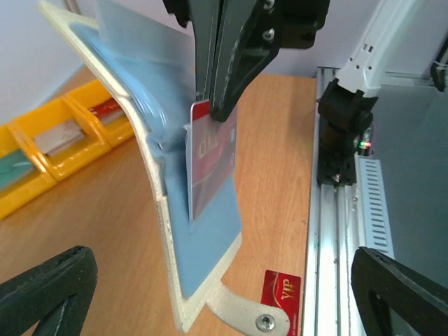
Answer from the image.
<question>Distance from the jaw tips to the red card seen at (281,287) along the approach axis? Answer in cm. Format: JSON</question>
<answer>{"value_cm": 21.4}</answer>
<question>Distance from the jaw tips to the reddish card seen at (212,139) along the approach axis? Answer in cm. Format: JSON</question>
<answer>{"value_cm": 5.8}</answer>
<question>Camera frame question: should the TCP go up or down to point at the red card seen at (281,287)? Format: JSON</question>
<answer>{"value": "down"}</answer>
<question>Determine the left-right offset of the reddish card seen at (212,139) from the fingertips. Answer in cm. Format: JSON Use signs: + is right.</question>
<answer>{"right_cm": -0.6}</answer>
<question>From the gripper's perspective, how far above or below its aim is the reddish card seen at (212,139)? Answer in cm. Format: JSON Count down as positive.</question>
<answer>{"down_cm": -2.4}</answer>
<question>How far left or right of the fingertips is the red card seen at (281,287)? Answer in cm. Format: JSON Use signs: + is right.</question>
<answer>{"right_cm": 8.3}</answer>
